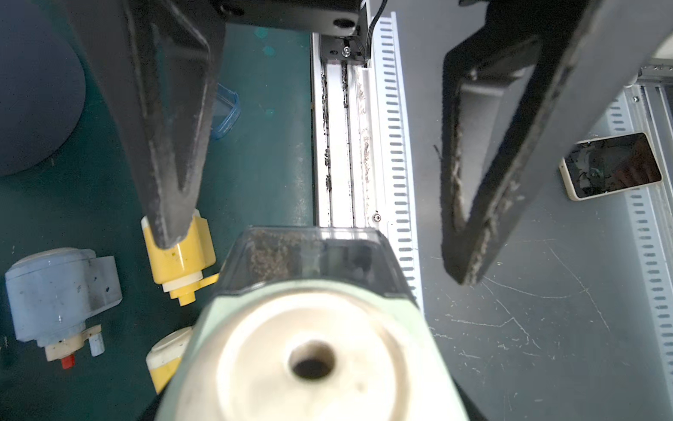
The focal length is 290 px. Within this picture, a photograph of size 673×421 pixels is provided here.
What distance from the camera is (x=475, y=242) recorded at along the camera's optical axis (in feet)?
0.268

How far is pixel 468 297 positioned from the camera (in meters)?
0.394

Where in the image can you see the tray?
[311,254]

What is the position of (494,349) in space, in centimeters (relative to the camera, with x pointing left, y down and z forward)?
(-19.1, 15.8, 39.4)

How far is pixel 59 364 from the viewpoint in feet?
0.939

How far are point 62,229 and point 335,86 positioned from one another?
14.47 inches

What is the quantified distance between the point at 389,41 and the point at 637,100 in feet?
1.363

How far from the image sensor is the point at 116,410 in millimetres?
295

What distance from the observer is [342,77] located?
0.394 meters

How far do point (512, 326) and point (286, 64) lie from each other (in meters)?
0.434

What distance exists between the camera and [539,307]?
1.359 feet

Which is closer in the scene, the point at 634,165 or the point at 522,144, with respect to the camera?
the point at 522,144

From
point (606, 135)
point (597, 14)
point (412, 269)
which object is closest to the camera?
point (597, 14)

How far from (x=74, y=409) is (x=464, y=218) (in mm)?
408

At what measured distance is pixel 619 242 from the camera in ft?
1.496

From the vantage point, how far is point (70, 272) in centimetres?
23.3

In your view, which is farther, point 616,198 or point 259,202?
point 616,198

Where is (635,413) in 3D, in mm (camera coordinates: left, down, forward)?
(-371, 236, 427)
